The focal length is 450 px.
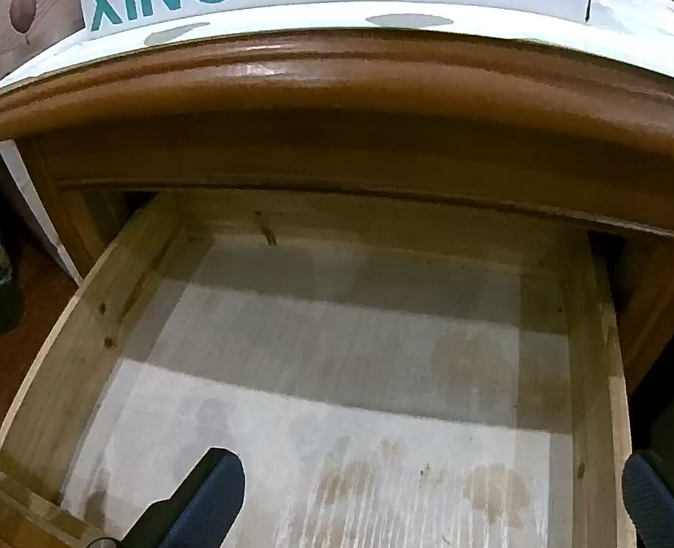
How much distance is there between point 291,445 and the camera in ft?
0.903

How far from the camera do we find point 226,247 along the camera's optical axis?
414mm

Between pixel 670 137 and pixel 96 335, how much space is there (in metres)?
0.367

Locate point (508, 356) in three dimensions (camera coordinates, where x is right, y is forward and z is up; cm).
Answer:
(12.1, 30.1, -5.8)

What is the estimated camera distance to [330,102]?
153 mm

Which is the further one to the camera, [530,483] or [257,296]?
[257,296]

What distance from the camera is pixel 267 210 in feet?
1.274

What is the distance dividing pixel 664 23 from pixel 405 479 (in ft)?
1.075

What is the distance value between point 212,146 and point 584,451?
0.265m

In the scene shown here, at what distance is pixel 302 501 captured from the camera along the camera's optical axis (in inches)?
9.77

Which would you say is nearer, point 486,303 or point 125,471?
point 125,471

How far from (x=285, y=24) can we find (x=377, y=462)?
0.238 m

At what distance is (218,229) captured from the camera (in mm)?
418

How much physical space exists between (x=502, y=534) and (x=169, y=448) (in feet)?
0.727

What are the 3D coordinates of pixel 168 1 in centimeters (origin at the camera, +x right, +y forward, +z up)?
(-10.2, 21.0, 15.2)

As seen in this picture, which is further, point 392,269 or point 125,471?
point 392,269

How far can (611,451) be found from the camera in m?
0.178

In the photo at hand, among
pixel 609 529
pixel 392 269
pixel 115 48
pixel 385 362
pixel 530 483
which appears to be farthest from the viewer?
pixel 392 269

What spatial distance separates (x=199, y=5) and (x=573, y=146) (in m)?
0.202

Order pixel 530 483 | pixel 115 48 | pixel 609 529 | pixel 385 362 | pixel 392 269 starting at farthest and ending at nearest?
pixel 392 269, pixel 385 362, pixel 530 483, pixel 115 48, pixel 609 529

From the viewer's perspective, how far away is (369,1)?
0.182 meters

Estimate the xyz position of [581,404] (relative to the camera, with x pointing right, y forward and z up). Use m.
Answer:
(0.149, 0.242, -0.080)

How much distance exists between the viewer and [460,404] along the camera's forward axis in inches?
11.03
